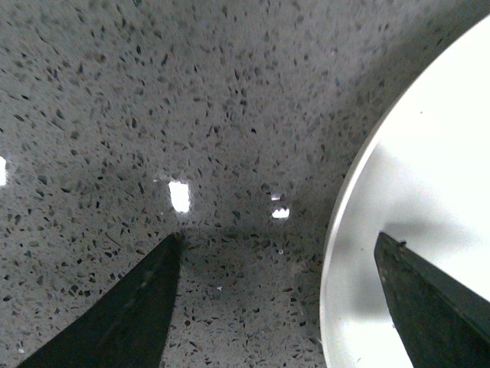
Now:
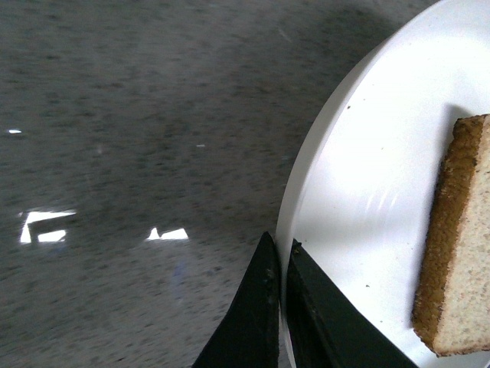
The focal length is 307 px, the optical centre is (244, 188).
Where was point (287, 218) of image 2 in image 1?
moved
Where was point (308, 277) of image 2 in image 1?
on the gripper
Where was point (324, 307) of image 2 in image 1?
on the gripper
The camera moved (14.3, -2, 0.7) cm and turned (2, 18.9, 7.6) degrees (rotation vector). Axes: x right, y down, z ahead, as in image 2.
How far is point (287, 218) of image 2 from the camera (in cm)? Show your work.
Match in image 1: it moved, so can't triangulate
Depth ≈ 8.8 cm
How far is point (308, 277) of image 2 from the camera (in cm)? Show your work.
Match in image 1: it moves with the camera, so can't triangulate
Depth ≈ 7.7 cm
